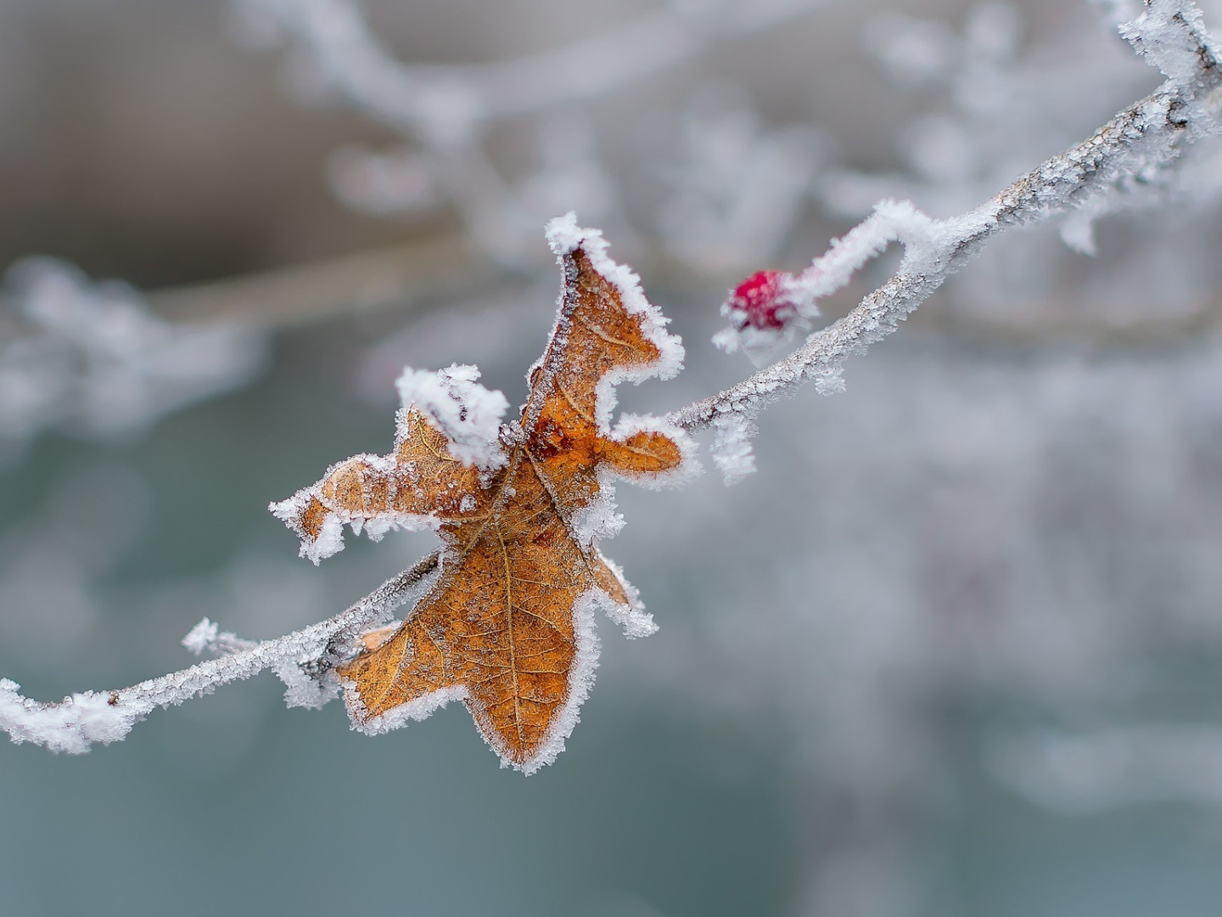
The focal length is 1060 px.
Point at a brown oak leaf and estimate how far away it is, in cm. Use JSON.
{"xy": [507, 518], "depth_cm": 10.2}
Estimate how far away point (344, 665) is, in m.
0.103
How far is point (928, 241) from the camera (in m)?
0.098
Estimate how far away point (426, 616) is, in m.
0.104
